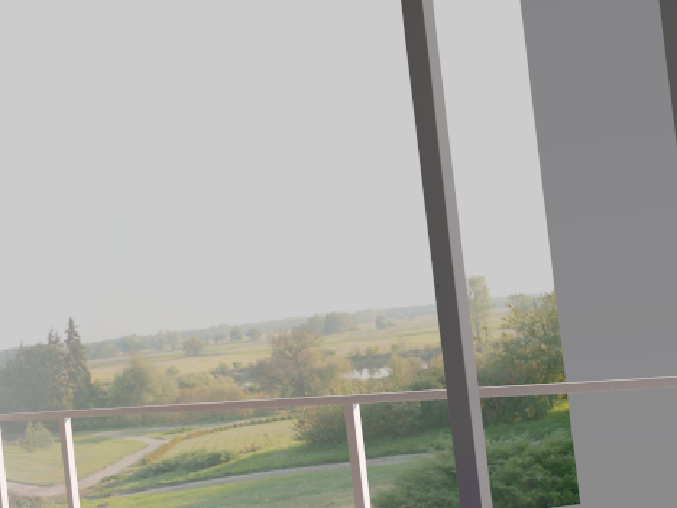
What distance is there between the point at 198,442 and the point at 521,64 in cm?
850

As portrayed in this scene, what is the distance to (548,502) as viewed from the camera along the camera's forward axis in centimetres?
2208

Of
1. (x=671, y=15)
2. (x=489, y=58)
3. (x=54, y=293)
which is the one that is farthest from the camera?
(x=489, y=58)

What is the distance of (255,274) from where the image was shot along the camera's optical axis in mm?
21468

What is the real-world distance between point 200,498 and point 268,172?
5.55m

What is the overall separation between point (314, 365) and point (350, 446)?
58.9ft

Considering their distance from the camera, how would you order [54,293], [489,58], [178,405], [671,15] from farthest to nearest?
[489,58] > [54,293] > [178,405] > [671,15]

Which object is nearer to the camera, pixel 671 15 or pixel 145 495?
pixel 671 15

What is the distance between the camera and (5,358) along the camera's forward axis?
2063cm

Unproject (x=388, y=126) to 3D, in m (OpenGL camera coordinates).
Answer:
(0.83, 2.16, -22.03)

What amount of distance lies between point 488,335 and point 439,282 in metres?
19.8

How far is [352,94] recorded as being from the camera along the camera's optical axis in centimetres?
2196

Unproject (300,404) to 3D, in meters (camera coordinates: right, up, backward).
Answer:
(-0.11, -0.44, -3.75)

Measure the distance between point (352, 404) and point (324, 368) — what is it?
18.0 metres

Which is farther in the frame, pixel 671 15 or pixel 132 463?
pixel 132 463

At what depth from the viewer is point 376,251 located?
2185 cm

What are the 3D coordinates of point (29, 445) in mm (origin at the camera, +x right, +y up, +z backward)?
(-5052, -3126, -20598)

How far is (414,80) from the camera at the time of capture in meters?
2.50

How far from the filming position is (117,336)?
826 inches

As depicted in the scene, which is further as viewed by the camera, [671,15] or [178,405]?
[178,405]

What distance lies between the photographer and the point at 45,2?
69.4 feet

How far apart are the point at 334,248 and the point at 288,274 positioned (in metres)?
0.91

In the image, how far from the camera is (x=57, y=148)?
21012mm
